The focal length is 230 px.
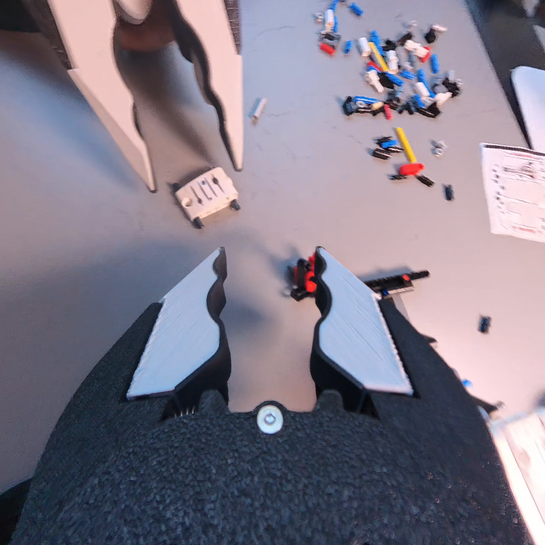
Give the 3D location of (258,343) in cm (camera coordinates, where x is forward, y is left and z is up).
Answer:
(16.7, 1.0, -5.2)

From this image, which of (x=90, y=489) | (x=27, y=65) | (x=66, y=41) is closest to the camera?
(x=90, y=489)

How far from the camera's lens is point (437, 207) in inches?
8.87

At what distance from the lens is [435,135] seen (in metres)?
0.24

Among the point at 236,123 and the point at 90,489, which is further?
the point at 236,123

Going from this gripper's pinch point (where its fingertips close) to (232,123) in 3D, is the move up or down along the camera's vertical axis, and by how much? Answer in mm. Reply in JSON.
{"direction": "up", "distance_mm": 84}

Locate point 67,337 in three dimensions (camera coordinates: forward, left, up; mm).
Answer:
(145, 130, -41)

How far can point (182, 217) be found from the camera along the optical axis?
0.17m

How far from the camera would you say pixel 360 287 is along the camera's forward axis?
0.327 feet

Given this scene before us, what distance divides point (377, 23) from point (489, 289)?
317 millimetres

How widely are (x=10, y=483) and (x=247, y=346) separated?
0.15 m

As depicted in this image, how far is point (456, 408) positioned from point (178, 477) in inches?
2.60

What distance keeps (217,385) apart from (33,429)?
0.14m

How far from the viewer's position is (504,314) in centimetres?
21.4

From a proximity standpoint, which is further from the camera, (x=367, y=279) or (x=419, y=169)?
(x=419, y=169)

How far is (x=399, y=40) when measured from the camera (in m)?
0.26

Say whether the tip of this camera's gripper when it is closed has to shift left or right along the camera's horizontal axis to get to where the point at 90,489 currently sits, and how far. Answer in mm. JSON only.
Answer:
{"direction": "left", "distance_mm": 33}

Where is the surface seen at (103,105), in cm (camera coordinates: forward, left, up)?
(12.1, 9.0, 8.8)

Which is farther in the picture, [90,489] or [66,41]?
[66,41]

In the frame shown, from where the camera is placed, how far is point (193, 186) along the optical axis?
0.17 m

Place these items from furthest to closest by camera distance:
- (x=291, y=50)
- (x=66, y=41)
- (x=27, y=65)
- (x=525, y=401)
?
(x=291, y=50), (x=525, y=401), (x=27, y=65), (x=66, y=41)

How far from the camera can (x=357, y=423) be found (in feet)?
0.17

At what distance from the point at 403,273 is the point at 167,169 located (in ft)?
0.71

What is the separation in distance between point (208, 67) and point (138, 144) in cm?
6.2

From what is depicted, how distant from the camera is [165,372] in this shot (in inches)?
2.58

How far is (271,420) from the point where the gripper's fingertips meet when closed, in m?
0.11

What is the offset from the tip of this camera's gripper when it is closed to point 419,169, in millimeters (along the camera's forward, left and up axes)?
(68, -142, 85)
